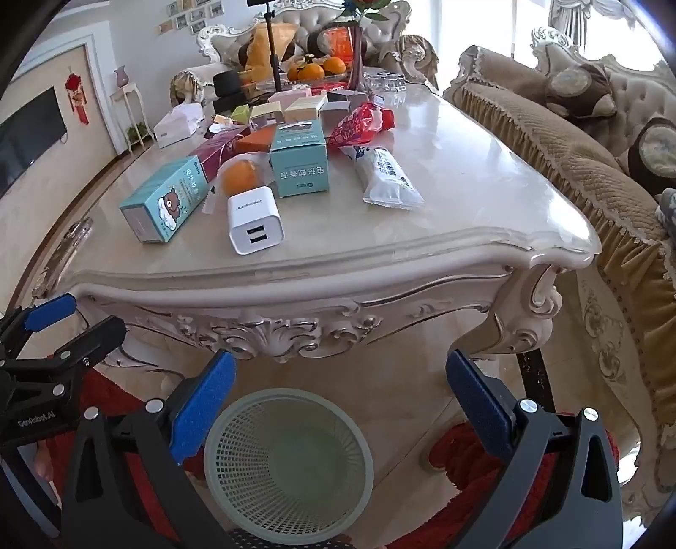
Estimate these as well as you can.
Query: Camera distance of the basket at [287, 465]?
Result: Approximately 0.431 m.
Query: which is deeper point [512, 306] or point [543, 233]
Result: I'd go with point [512, 306].
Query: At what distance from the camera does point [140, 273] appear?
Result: 0.177 m or so.
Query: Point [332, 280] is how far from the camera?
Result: The camera is 0.171 m from point [332, 280].
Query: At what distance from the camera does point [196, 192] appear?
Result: Roughly 0.223 m.
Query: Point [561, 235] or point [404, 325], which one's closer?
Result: Looks like point [561, 235].
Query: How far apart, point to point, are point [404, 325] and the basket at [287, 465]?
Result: Estimated: 0.402 m.
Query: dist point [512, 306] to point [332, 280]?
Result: Straight line: 0.251 m.
